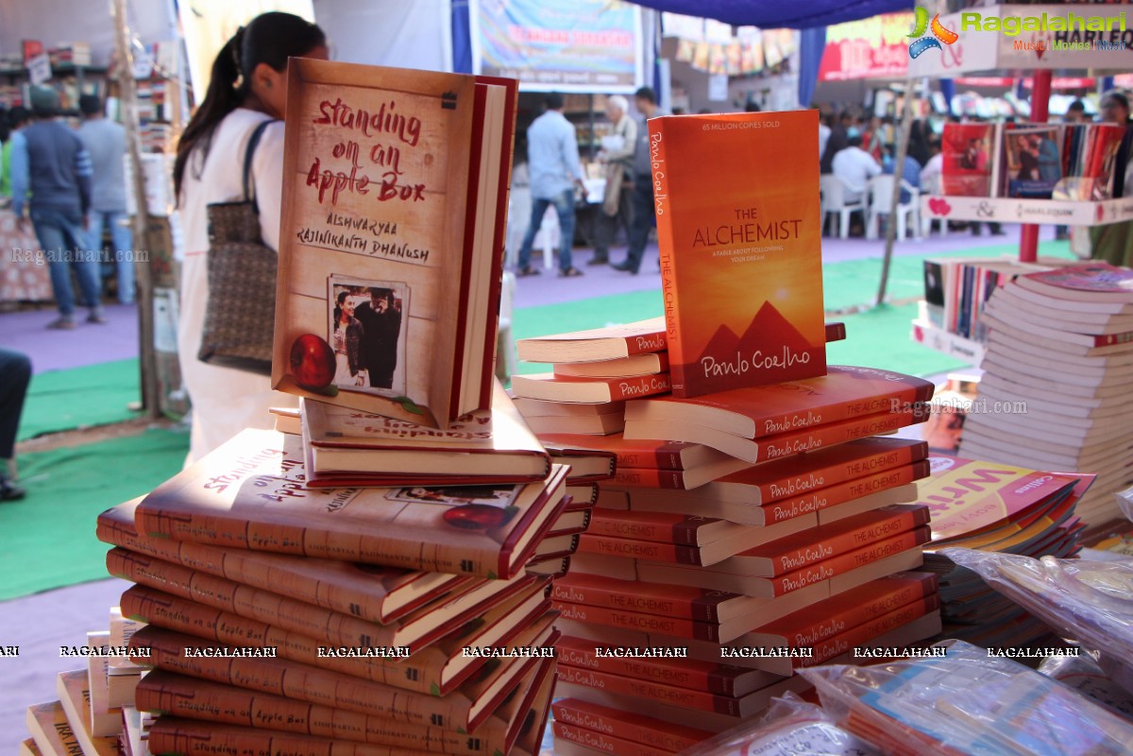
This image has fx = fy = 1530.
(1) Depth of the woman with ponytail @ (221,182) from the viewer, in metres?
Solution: 2.494
